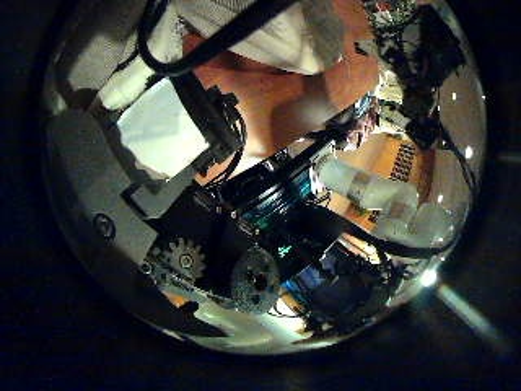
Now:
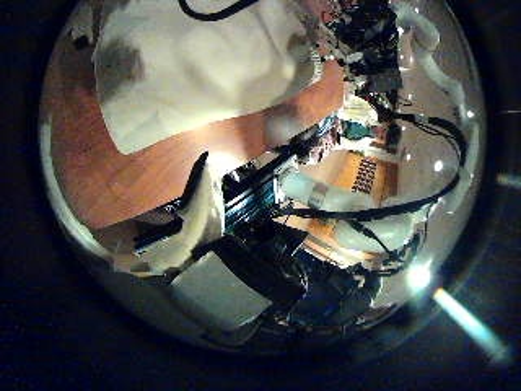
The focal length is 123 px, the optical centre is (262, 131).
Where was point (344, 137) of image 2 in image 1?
[383, 119]
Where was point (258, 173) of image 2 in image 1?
[292, 162]
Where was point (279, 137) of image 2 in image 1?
[314, 120]
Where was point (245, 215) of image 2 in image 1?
[279, 207]
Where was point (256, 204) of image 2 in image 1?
[292, 194]
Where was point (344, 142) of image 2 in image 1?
[383, 125]
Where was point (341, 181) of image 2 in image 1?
[379, 167]
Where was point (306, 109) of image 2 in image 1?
[342, 87]
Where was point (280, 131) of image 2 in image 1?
[315, 112]
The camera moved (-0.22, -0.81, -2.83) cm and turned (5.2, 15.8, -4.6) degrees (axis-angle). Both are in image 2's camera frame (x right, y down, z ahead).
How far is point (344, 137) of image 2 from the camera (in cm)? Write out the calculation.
Same point in image 1: (383, 119)
Lens distortion: too large to triangulate
Depth by eye ≈ 104.4 cm
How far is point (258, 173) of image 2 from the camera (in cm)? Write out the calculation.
Same point in image 1: (292, 162)
Lens distortion: small
Without the rotation = (292, 162) rotated by (-5.2, -15.8, 4.6) degrees = (255, 174)
Parallax in x = 255 - 258 = -3 px, too small to triangulate
Depth by eye ≈ 37.8 cm
